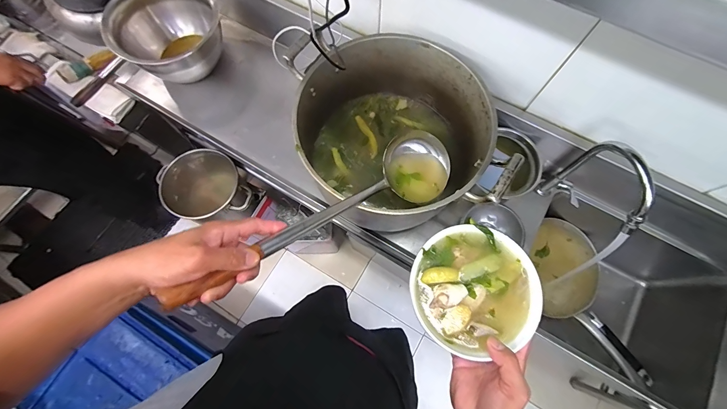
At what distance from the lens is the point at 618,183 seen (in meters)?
0.73

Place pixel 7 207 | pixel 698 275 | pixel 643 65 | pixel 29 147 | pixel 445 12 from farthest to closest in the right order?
pixel 7 207, pixel 29 147, pixel 698 275, pixel 445 12, pixel 643 65

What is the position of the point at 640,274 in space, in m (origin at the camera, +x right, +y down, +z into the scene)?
(0.917, 0.231, 1.013)

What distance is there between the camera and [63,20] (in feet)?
3.67

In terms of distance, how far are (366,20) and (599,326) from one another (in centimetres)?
103.8

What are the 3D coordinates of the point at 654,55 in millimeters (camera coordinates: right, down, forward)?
(516, -264, 543)

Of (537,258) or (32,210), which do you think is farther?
(32,210)

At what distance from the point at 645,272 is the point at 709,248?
8.46 inches

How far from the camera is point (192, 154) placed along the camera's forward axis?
1114 millimetres

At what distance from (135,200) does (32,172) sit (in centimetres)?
76.1

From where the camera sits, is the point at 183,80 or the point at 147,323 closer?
the point at 183,80

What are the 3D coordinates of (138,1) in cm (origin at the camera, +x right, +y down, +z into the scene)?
(-63.1, -56.9, 85.9)

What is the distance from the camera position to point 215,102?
1018mm

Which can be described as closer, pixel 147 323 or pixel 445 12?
pixel 445 12

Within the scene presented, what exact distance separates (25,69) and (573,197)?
1.42 m

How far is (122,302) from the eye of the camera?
32.5 cm

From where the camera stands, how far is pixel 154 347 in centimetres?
98.5

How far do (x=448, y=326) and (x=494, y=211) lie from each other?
0.47 m

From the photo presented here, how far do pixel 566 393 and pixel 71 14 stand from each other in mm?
2746

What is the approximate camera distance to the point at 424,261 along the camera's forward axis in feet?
1.39

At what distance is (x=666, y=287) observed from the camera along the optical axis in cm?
91.7

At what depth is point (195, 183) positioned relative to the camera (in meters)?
1.15

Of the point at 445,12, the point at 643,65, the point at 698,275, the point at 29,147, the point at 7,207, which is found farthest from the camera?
the point at 7,207
